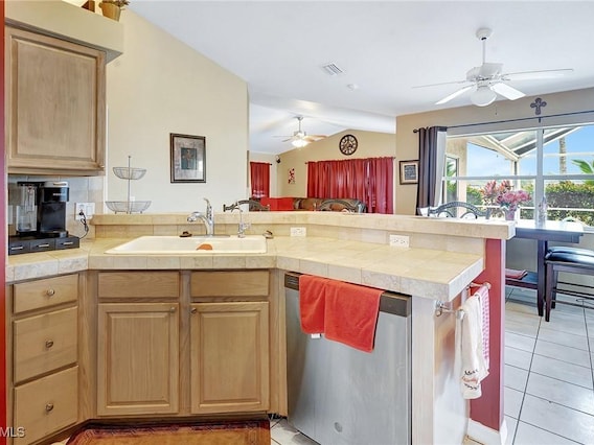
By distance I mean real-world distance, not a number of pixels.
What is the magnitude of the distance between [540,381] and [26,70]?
3.45m

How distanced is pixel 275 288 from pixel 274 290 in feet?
0.04

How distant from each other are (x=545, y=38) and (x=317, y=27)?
199cm

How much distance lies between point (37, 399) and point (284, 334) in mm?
1134

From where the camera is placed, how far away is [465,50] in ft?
11.2

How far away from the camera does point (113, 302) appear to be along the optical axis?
1626 millimetres

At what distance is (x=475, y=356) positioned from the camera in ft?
4.46

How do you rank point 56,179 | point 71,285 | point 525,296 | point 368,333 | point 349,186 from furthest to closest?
point 349,186 > point 525,296 > point 56,179 > point 71,285 > point 368,333

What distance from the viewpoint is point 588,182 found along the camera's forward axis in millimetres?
4350

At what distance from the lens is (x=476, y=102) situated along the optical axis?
126 inches

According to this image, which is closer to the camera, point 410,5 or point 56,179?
point 56,179

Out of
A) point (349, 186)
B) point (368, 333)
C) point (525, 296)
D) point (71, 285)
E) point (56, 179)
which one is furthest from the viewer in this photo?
point (349, 186)

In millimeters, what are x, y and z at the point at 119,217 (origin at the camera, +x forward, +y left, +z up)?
(2252, 1166, 30)

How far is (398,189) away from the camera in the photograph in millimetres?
6094

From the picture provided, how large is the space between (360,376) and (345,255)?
0.53m

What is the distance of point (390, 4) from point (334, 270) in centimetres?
243

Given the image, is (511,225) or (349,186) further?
(349,186)

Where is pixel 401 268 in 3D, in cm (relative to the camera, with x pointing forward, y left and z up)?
(137, -40, -18)

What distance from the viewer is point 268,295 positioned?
168 centimetres

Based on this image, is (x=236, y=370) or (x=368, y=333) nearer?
(x=368, y=333)

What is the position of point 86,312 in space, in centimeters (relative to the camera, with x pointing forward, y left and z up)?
(163, 101, -43)

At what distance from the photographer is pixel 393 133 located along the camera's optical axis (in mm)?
8045

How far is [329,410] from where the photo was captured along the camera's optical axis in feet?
4.96
